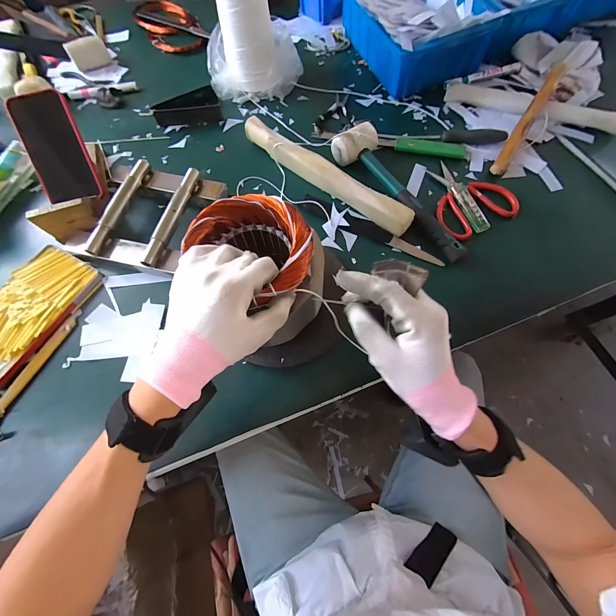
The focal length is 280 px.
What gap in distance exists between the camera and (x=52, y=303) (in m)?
0.40

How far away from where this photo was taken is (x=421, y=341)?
0.21 m

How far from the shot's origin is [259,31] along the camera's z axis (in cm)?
48.8

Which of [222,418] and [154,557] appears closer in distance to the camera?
[222,418]

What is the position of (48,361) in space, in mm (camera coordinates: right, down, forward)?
(-352, 72, 384)

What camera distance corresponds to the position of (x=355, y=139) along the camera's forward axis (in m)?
0.46

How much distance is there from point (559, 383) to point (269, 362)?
130.1 cm

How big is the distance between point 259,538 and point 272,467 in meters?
0.10

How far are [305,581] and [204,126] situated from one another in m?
0.76

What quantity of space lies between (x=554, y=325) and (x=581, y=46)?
3.255 feet

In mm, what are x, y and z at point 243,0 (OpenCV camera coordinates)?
(-104, -495, 457)

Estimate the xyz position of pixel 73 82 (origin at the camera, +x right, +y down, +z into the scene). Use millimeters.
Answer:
(-506, -487, 612)

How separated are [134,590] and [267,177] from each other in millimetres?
796

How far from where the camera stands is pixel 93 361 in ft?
1.25

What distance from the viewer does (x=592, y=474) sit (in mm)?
950

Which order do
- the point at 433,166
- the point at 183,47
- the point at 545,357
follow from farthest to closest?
the point at 545,357, the point at 183,47, the point at 433,166

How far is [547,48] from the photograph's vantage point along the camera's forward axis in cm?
51.1

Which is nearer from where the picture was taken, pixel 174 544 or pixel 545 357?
pixel 174 544

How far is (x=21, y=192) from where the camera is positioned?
0.51 meters

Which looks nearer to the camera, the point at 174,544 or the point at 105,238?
the point at 105,238

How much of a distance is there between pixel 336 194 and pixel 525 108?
0.36 metres

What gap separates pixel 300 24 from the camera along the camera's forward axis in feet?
2.09

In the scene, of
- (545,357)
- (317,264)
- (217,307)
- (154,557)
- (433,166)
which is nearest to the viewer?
(217,307)
